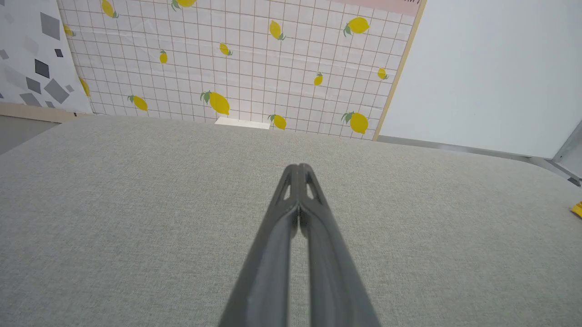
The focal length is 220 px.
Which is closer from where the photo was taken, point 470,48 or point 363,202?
point 363,202

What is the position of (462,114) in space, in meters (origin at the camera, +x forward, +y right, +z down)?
(1.060, 0.846, -0.199)

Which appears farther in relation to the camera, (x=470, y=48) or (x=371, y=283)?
(x=470, y=48)

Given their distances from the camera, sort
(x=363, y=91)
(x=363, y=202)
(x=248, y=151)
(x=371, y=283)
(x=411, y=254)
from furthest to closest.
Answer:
(x=363, y=91), (x=248, y=151), (x=363, y=202), (x=411, y=254), (x=371, y=283)

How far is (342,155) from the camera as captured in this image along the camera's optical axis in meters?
0.374

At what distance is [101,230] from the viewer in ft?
0.671

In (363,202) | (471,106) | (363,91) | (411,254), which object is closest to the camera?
(411,254)

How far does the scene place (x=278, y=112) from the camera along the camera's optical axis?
3.042 ft

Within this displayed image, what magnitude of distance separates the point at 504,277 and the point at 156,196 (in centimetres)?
37.9

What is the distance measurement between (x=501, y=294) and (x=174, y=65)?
102.6 centimetres

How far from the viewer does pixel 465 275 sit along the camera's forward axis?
0.210 meters

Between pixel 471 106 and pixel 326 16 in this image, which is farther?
pixel 471 106

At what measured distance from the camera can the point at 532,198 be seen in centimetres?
34.1

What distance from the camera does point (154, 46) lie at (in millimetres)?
804

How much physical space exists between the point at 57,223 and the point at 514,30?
1.442 meters

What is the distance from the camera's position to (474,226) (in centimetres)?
26.5

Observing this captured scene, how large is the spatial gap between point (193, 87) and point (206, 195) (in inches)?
29.98

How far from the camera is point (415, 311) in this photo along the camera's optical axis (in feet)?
0.586

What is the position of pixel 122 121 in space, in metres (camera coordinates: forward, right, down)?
(0.400, -0.307, -0.061)

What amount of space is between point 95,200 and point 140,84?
2.741ft

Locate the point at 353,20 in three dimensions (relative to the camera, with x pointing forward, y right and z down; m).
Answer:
(0.742, 0.214, -0.456)

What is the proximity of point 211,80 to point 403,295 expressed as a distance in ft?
2.936

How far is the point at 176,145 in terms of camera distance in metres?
0.342
